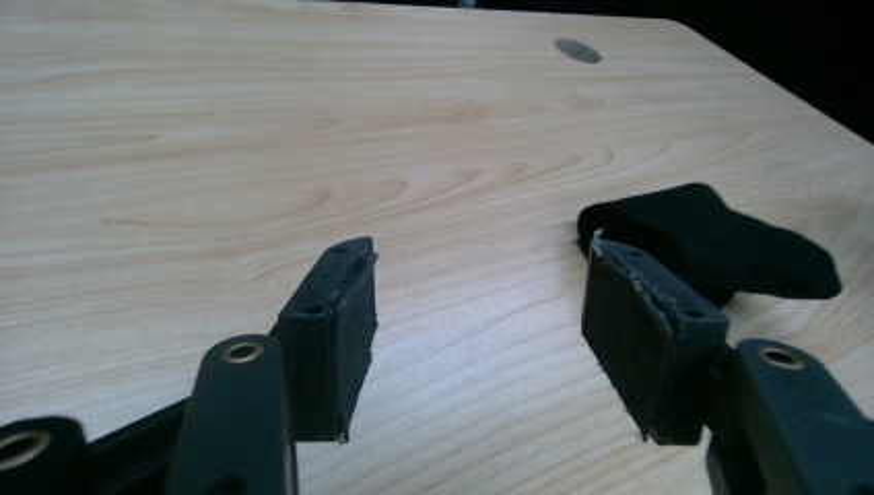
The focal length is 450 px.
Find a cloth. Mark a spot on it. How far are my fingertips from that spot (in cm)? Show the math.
Where the fingertips would meet: at (475, 277), depth: about 11.4 cm
Cloth: at (712, 242), depth: about 20.9 cm
Forward = object depth - fingertip depth = 20.9 - 11.4 = 9.5 cm
Right of the fingertips: about 11.9 cm
Down from the fingertips: about -1.0 cm
Total distance = sqrt(forward^2 + right^2 + down^2) = sqrt(9.5^2 + 11.9^2 + (-1.0)^2) = 15.3 cm
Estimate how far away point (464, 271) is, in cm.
22.0
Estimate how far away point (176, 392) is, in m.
0.153
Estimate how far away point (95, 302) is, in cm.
16.8
